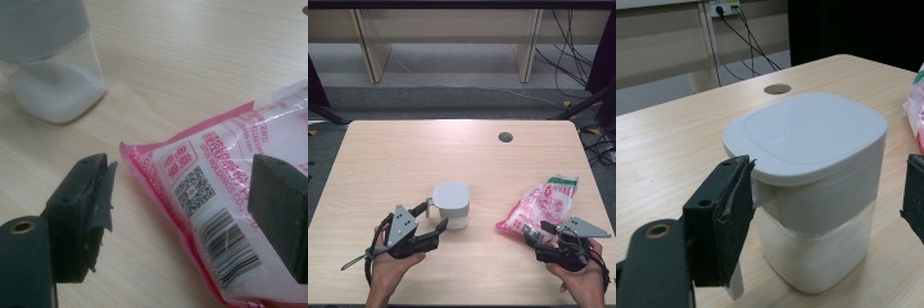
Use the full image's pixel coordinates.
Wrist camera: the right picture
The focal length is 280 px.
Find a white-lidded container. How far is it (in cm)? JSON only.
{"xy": [810, 186], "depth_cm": 13.6}
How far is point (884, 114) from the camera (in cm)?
41.9
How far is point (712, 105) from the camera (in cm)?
45.3
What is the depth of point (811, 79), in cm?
55.4
